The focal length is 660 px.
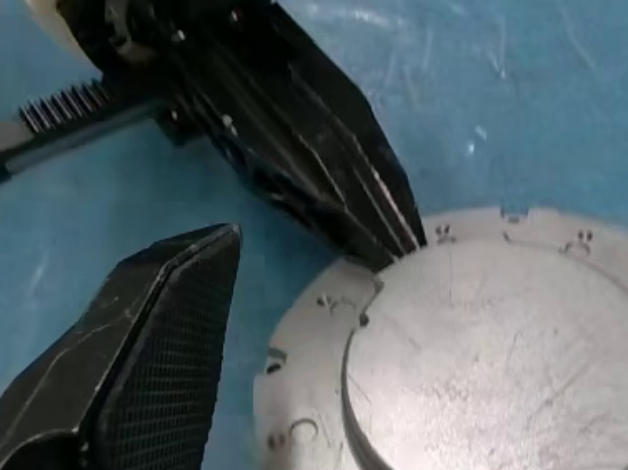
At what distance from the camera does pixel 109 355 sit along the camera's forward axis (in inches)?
2.70

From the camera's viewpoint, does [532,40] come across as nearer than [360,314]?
No

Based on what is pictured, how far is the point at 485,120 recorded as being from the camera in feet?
0.722

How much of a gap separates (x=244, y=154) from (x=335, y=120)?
2.2 centimetres

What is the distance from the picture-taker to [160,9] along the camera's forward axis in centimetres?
14.5

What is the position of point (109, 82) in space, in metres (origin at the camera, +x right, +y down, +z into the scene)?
(-0.051, -0.038, 0.169)

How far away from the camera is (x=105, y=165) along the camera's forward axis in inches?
9.00

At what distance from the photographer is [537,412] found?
9.4 centimetres

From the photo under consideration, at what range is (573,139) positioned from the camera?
0.689 ft

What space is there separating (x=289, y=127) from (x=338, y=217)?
0.075 feet

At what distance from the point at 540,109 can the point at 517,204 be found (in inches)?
1.80

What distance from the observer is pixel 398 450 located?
0.310ft

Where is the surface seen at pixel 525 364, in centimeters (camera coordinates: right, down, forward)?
(3.2, 2.0, 10.0)

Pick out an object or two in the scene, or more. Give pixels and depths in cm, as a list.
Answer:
- lid (507,382): 9.9 cm

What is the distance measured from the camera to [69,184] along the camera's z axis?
226mm

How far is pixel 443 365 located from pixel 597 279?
30 mm

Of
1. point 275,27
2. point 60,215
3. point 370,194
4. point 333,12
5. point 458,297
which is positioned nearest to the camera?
point 458,297
